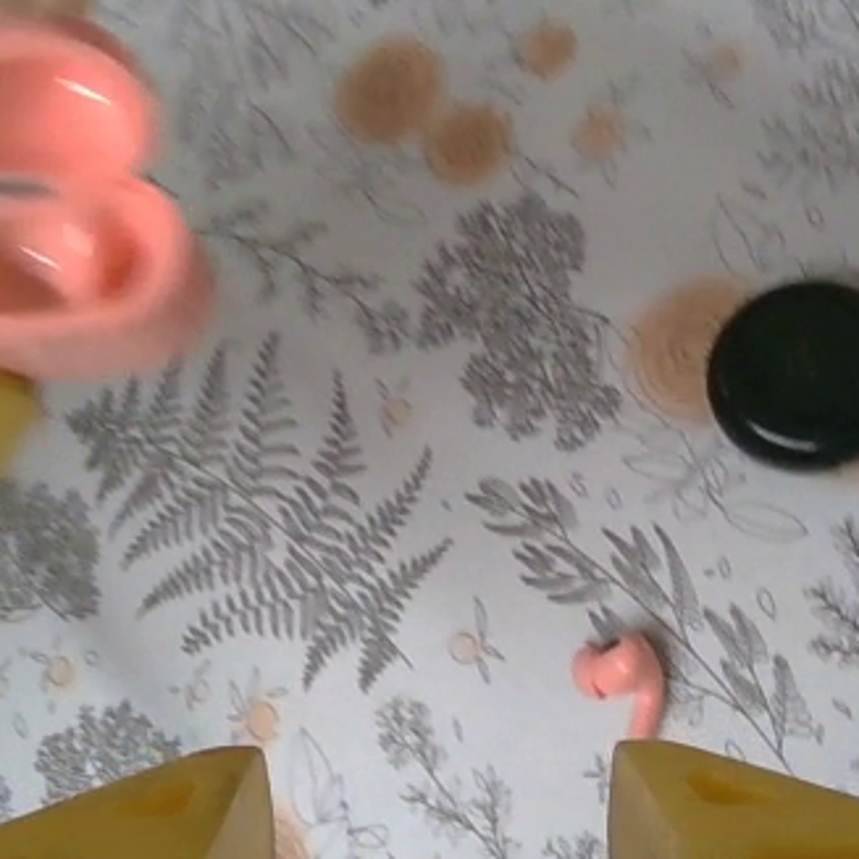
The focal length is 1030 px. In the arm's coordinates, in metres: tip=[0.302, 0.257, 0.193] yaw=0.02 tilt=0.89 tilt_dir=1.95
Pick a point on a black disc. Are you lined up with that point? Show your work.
Black disc: at (813, 369)
Spot straight below the gripper: (729, 792)
Gap right in the image ~ 0.034 m
Gap up in the image ~ 0.095 m
Image right, in the arm's axes = (cos(yaw), sin(yaw)) = (cos(0.02), sin(0.02)) = (1.000, 0.020)
Image up, in the arm's axes = (-sin(yaw), cos(yaw)) = (-0.020, 1.000)
Move = gap right * image right + gap up * image up = 0.034 * (1.000, 0.020) + 0.095 * (-0.020, 1.000) = (0.032, 0.096) m
New position = tip + move = (0.302, 0.257) + (0.032, 0.096) = (0.334, 0.353) m
Distance to move = sqrt(0.032**2 + 0.096**2) = 0.101 m
Lined up (within 0.02 m)? 0.101 >= 0.02, so no
